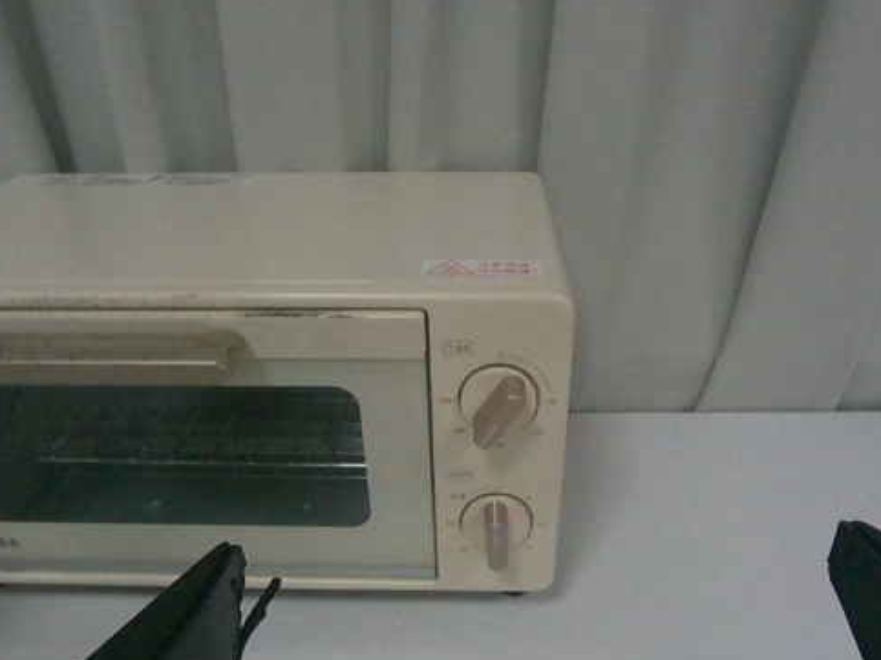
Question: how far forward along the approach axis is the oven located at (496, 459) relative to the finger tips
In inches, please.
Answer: It's 8.3 inches.

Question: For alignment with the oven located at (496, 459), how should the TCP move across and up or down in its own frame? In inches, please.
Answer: Move 0.5 inches to the right and 5.4 inches down.

